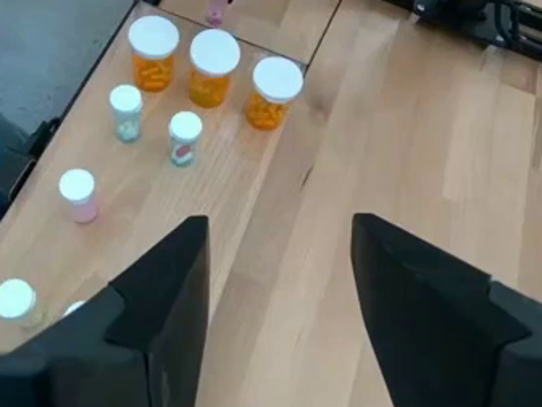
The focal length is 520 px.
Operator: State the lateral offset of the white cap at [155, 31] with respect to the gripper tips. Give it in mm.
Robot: To line the gripper up with the white cap at [155, 31], it needs to move 86mm to the left.
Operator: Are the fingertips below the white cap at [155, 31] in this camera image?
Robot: Yes.
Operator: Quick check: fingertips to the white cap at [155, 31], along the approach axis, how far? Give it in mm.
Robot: The gripper's remaining advance to be level with the white cap at [155, 31] is 388mm.
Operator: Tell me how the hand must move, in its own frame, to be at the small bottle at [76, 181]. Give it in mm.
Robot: Measured from the fingertips in the gripper frame, the small bottle at [76, 181] lies 136mm to the left, 110mm down and 274mm forward.
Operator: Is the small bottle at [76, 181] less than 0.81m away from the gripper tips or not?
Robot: Yes
